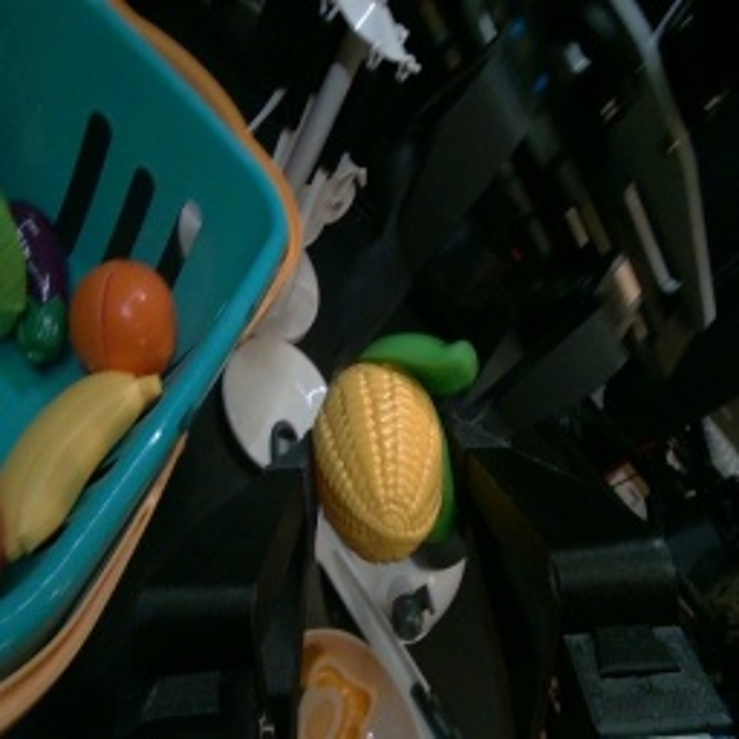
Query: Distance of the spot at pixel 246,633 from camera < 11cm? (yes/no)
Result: Yes.
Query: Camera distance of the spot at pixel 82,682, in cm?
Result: Around 21.6cm.
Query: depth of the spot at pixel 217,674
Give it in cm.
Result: 6.9cm or so.
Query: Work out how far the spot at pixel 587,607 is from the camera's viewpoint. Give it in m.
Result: Looks like 0.072m.
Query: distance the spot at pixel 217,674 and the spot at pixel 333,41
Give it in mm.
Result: I get 302mm.
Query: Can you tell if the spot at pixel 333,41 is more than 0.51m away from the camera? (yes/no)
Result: No.
